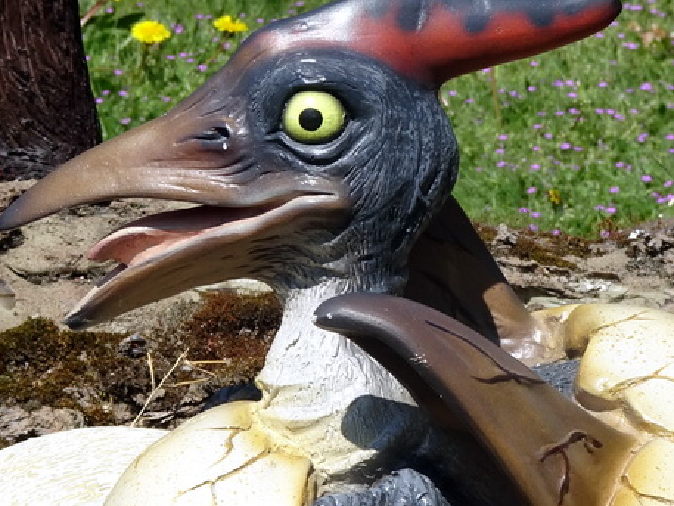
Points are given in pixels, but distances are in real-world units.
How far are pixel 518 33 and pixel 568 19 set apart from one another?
0.08 meters

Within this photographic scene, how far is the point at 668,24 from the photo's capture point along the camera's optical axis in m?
7.42

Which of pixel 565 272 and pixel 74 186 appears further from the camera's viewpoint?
pixel 565 272

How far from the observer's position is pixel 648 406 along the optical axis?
2425 mm

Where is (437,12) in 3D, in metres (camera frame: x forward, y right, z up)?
(2.48, 0.15, 0.35)

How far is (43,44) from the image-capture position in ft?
14.6

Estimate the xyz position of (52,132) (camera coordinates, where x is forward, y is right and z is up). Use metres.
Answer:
(4.53, -0.74, 0.31)

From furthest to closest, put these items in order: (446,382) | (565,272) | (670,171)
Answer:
1. (670,171)
2. (565,272)
3. (446,382)

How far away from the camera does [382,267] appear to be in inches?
98.4

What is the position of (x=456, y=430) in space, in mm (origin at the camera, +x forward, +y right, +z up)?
(2406, 169, -250)

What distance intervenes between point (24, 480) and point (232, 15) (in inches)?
169

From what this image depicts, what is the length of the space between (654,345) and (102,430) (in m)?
1.33

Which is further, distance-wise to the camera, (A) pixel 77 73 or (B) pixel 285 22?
(A) pixel 77 73

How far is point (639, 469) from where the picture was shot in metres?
2.35

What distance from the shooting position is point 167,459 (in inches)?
96.7

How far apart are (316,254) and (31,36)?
2178 millimetres

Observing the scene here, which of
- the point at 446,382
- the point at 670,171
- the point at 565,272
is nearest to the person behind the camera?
the point at 446,382

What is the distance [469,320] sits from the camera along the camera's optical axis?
2.75m

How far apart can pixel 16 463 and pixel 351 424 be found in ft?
3.62

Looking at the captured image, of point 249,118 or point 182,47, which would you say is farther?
point 182,47

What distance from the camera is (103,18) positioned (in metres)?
7.08

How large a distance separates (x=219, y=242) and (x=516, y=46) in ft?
1.71

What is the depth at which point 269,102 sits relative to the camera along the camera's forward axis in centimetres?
242
